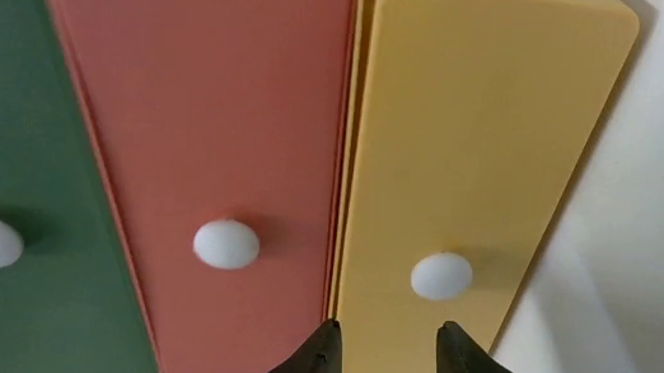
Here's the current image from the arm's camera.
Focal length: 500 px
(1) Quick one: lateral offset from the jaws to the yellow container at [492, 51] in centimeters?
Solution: right by 2.8 centimetres
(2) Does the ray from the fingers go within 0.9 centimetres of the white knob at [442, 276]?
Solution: no
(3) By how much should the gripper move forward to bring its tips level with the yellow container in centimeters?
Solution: approximately 4.3 centimetres
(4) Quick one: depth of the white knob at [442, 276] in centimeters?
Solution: approximately 17.4 centimetres
